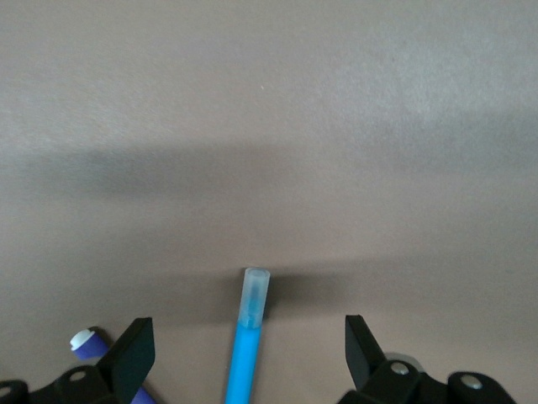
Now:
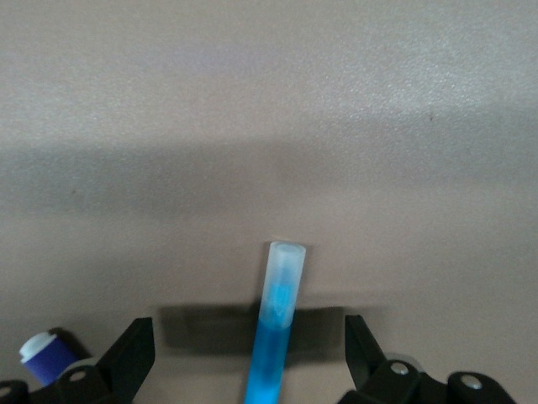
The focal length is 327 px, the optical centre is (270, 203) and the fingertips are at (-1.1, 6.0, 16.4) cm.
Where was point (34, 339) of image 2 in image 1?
[79, 334]
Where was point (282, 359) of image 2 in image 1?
[254, 351]
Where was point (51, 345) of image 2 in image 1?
[91, 339]
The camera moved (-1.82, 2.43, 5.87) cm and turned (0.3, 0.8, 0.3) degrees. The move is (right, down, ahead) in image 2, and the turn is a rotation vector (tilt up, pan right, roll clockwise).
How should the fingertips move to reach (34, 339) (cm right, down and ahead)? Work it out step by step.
Match in image 1: (79, 334)
Lens distortion: small
Without the rotation = (79, 334) rotated by (-0.3, -0.8, -0.3) degrees = (73, 338)
Shift in x = 73 - 34 = 39 px
Pixels from centre = 73 - 270 = -197 px
Depth = (focal length * move right - pixels from centre * move ahead) / shift = (327 * (-1.82) - (-197) * 5.87) / 39 = (-595.14 - (-1156.39)) / 39 = 561.25 / 39 = 14.4 cm
Right of the camera: about -10.6 cm
Down from the camera: about 6.1 cm
Offset = (right, down, depth) - fingertips = (-10.6, 6.1, 14.4) - (-1.1, 6.0, 16.4) = (-9.5, 0.1, -2.0) cm
Between the fingers? no
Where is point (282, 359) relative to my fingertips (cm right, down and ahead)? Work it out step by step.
Match in image 1: (254, 351)
Lens distortion: small
Without the rotation = (254, 351) rotated by (-0.3, -0.8, -0.3) degrees = (250, 353)
Shift in x = 250 - 282 = -32 px
Pixels from centre = 250 - 270 = -20 px
Depth = (focal length * move right - pixels from centre * move ahead) / shift = (327 * (-1.82) - (-20) * 5.87) / (-32) = (-595.14 - (-117.4)) / (-32) = -477.74 / (-32) = 14.9 cm
Right of the camera = (x - centre x) * depth / focal length = (282 - 270) * 14.9 / 327 = 0.5 cm
Down from the camera = (y - centre y) * depth / focal length = (359 - 203) * 14.9 / 327 = 7.1 cm
Offset = (right, down, depth) - fingertips = (0.5, 7.1, 14.9) - (-1.1, 6.0, 16.4) = (1.6, 1.1, -1.5) cm
Between the fingers? maybe
